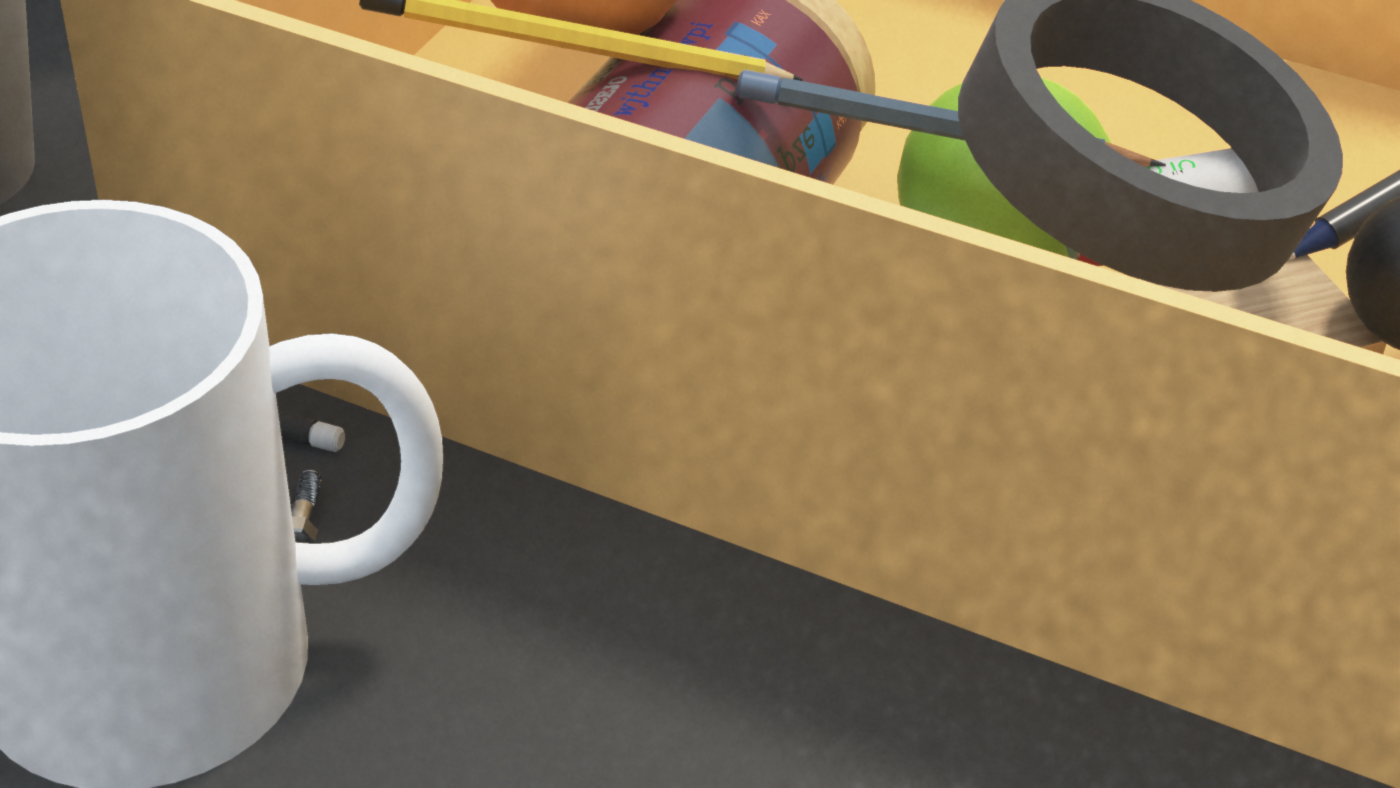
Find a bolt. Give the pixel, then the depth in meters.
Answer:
(305, 506), 0.575 meters

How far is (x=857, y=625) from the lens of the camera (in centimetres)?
56.0

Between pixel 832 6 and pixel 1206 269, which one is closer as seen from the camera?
pixel 1206 269

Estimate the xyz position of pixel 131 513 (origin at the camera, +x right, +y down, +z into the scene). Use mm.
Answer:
(-119, 25, 458)

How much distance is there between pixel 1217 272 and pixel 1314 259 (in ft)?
0.510

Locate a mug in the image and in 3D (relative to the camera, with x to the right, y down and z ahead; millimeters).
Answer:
[162, 500], at (-113, 22, 460)

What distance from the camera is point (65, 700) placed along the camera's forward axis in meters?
0.493

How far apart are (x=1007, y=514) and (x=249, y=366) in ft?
0.604

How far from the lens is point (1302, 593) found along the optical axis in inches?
19.78

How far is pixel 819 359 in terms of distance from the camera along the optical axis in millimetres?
526

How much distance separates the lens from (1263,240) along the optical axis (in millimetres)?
529

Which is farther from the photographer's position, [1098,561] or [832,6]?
[832,6]

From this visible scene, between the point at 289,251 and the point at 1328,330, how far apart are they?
275 mm

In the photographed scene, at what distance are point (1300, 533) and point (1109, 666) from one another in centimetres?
7.2

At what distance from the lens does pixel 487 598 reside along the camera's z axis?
0.563 meters

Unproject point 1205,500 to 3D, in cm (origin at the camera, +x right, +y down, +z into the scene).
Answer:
(11.5, 2.4, 49.8)

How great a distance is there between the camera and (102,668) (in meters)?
0.486

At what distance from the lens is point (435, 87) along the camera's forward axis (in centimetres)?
52.8
